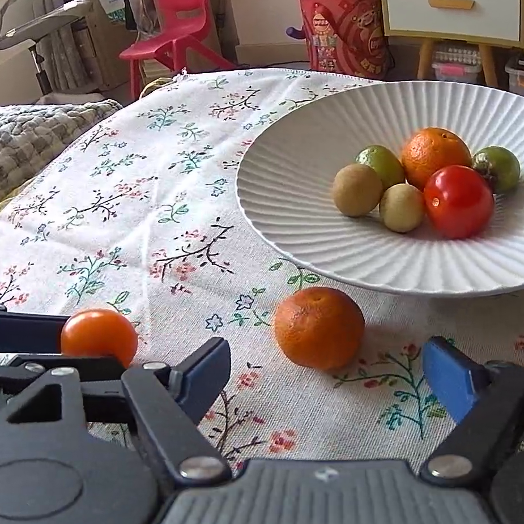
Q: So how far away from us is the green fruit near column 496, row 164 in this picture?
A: 21.4 cm.
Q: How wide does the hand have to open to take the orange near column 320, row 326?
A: 3.7 cm.
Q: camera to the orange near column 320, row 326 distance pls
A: 15.9 cm.
